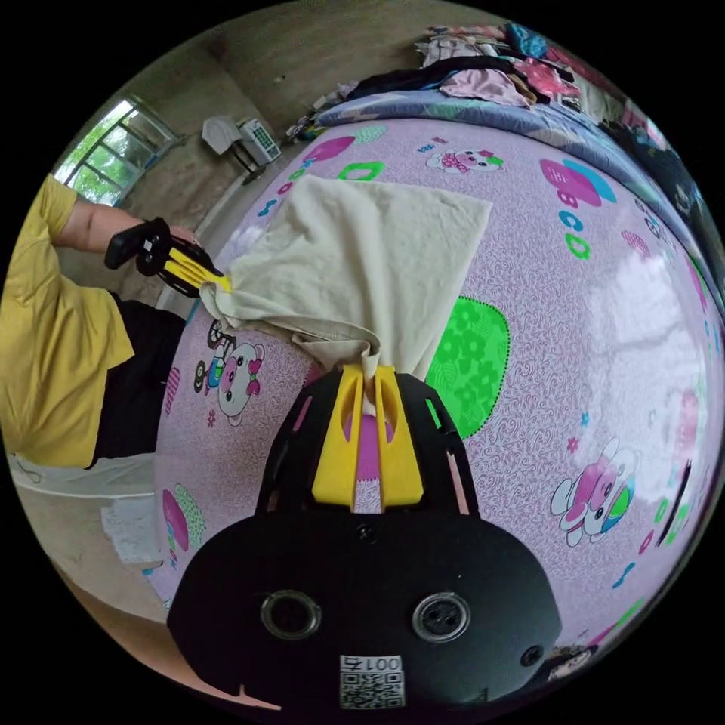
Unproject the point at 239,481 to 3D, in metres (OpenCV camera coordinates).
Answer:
(-0.188, 0.164, 0.258)

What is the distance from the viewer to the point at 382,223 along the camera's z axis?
0.811 feet

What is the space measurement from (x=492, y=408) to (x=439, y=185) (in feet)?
1.143

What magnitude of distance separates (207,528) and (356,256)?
20.47 inches

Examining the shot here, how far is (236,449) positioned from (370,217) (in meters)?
0.382

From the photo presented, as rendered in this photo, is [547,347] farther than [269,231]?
No

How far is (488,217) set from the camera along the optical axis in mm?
224

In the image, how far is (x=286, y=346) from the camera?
10.75 inches

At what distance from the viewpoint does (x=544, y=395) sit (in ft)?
0.566

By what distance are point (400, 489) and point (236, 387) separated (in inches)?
12.20

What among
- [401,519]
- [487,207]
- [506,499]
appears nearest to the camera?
[401,519]

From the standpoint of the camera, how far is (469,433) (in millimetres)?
193

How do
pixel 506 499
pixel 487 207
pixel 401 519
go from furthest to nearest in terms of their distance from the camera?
pixel 487 207, pixel 506 499, pixel 401 519

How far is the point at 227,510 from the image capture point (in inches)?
10.12

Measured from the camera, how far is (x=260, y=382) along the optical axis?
27.6 centimetres

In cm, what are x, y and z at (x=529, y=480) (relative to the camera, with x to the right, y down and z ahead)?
(16.5, 11.1, 15.9)

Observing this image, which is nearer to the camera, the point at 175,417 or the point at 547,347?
the point at 547,347

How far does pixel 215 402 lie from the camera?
30.0cm

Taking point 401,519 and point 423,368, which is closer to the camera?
point 401,519

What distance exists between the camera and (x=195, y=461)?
0.974 feet

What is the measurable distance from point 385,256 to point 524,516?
1.083 feet

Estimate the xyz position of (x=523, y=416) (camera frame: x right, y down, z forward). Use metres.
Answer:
(0.158, 0.046, 0.176)

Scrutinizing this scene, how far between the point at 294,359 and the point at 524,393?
268 mm
